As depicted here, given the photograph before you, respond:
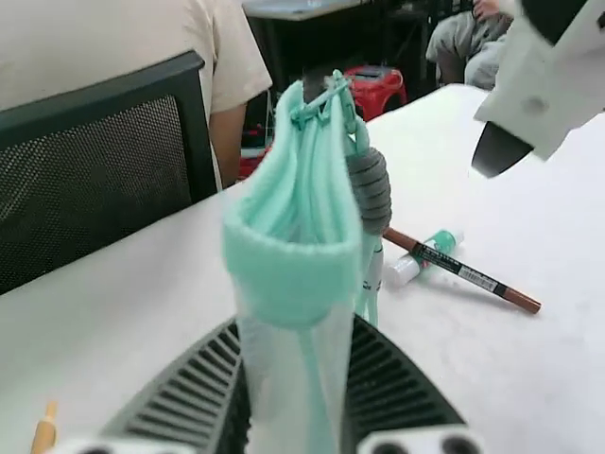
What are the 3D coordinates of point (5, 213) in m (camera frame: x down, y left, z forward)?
(-0.013, 0.273, 0.394)

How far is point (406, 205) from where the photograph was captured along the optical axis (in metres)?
0.419

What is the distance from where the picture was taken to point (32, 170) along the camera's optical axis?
382 mm

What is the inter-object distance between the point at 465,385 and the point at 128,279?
0.948 ft

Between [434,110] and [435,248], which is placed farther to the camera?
[434,110]

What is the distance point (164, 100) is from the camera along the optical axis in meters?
0.412

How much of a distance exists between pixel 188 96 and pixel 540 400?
0.384m

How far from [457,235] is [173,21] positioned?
410 millimetres

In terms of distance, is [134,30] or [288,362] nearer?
[288,362]

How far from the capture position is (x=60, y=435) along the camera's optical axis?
269 mm

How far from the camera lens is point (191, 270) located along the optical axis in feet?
1.250

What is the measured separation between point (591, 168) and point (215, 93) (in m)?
0.466

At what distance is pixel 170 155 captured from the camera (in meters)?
0.460

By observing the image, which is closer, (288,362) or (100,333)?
(288,362)

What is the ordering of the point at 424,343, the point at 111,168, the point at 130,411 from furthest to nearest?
1. the point at 111,168
2. the point at 424,343
3. the point at 130,411

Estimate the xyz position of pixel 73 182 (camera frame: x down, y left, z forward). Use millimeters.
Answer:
(-44, 221, 413)

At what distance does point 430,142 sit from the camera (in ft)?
1.735

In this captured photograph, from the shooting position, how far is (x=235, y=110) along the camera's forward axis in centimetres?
63.6

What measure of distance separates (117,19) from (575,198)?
1.656ft

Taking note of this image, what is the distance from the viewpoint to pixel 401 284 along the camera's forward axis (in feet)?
1.086

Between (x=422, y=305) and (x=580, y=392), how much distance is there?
0.107 meters

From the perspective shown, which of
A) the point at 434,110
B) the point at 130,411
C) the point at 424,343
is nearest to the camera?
the point at 130,411

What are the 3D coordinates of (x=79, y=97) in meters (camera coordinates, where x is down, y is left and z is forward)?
(-0.109, 0.188, 0.362)
